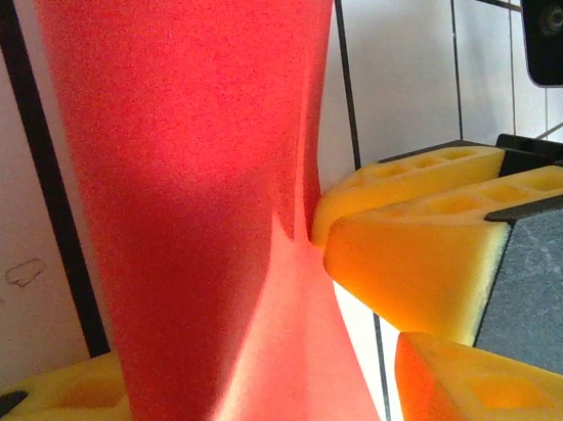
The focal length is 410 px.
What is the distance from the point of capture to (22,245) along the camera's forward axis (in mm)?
74

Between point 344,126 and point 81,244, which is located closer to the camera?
point 81,244

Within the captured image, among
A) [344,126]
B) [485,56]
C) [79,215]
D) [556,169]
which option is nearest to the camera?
[79,215]

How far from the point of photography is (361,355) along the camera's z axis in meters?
0.155

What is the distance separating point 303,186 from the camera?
11.7 cm

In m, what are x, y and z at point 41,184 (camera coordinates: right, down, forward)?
(-0.045, -0.005, 0.076)

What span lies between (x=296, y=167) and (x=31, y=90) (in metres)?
0.062

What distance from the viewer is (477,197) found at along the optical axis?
0.096 metres

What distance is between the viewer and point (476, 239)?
0.262 feet

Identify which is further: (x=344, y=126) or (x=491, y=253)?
(x=344, y=126)

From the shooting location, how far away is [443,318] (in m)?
0.086

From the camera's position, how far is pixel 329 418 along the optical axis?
0.137 meters

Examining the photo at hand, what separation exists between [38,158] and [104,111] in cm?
1.8

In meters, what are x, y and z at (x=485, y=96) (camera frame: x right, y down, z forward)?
(0.124, -0.069, 0.240)

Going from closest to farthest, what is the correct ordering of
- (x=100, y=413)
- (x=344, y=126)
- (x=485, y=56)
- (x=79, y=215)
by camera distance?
1. (x=100, y=413)
2. (x=79, y=215)
3. (x=344, y=126)
4. (x=485, y=56)

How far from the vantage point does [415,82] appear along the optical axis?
0.578 ft

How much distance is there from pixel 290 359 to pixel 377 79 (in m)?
0.106

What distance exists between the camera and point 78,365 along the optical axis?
2.93 inches

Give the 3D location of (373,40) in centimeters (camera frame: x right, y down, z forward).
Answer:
(3.5, -6.5, 15.1)

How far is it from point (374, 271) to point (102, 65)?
70 mm

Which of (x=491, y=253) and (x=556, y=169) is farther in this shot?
(x=556, y=169)
